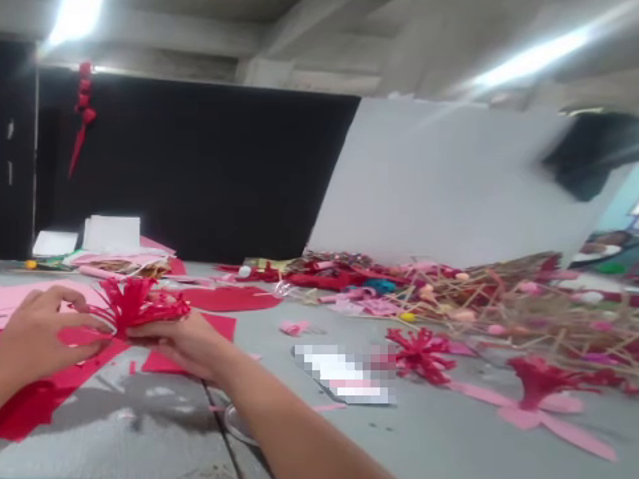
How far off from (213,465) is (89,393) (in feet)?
0.547

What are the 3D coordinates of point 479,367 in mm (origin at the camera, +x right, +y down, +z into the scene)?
(237, 274, 794)

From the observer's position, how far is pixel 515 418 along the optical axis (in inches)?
24.55

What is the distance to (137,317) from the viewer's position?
41.7 cm

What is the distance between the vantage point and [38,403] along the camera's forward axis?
33.5 cm

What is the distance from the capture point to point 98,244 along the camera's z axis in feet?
3.288

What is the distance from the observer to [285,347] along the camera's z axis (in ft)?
2.258

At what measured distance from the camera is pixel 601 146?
156.5 centimetres

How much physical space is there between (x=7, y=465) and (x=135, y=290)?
253 mm

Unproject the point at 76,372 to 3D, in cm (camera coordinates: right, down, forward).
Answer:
(-27.1, 20.9, 42.6)

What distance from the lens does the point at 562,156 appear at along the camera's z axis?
1587 mm

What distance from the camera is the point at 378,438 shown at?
47.9 cm

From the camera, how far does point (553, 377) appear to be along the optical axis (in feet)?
2.219

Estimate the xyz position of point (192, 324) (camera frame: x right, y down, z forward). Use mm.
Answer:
(-120, 115, 428)

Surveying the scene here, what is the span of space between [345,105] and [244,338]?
0.875 meters
